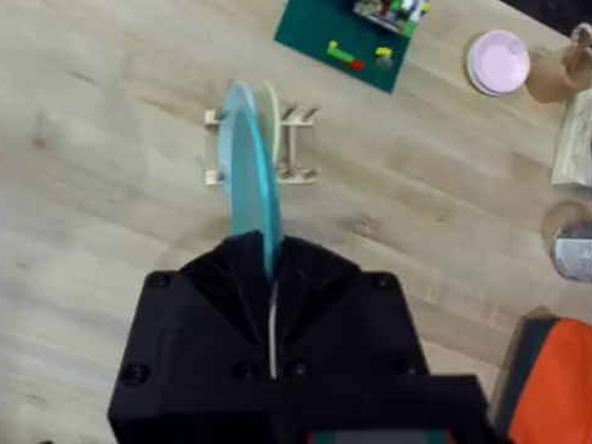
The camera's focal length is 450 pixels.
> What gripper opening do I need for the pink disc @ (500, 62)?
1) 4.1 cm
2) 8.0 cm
2) 8.0 cm
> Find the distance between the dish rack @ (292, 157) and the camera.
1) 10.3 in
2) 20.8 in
2) 20.8 in
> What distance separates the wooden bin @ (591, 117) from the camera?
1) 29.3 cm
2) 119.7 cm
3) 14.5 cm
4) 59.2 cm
4) 59.2 cm
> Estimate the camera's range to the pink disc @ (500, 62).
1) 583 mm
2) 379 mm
1) 583 mm
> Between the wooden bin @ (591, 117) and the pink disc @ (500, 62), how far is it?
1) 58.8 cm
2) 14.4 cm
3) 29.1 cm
2) 14.4 cm
